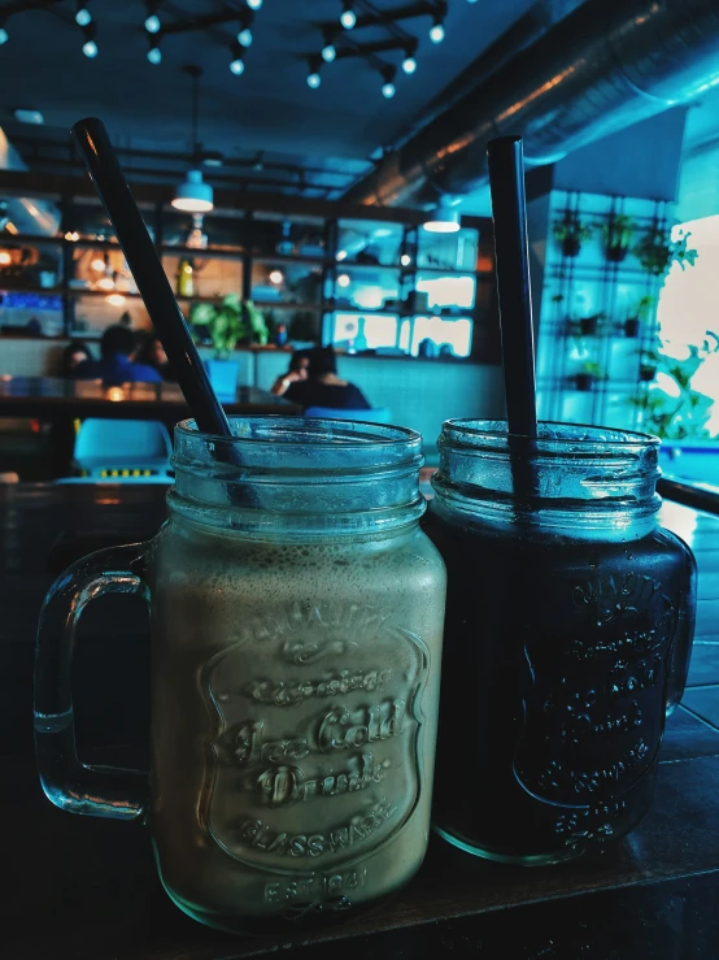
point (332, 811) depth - 31.7 cm
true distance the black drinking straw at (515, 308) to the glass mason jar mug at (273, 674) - 12.1 cm
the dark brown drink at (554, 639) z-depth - 34.1 cm
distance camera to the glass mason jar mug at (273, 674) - 30.7 cm
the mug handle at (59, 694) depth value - 33.2 cm
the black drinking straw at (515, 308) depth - 34.0 cm
